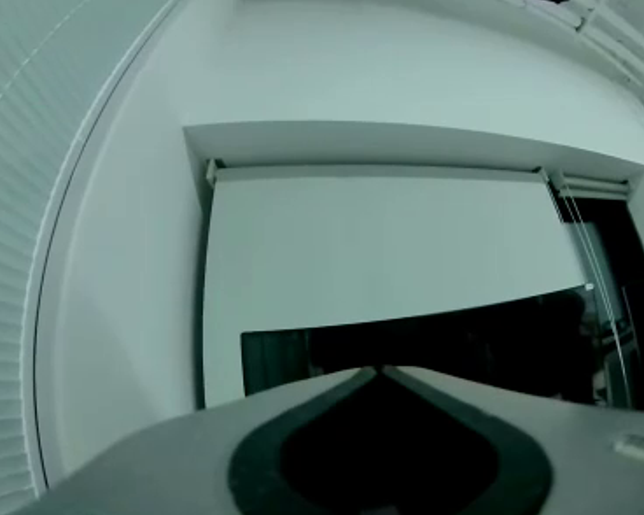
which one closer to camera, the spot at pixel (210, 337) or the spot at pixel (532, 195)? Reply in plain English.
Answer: That would be the spot at pixel (210, 337).
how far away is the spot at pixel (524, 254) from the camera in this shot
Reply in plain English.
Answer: It's roughly 28.7 in from the lens.
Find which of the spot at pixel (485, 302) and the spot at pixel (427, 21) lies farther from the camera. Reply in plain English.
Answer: The farther one is the spot at pixel (427, 21).
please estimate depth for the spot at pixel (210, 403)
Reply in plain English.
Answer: About 23.7 in from the camera.
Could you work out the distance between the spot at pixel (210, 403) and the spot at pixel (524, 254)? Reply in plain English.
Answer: It comes to 40.3 in.
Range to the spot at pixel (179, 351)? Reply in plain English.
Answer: It's about 26.0 in away.
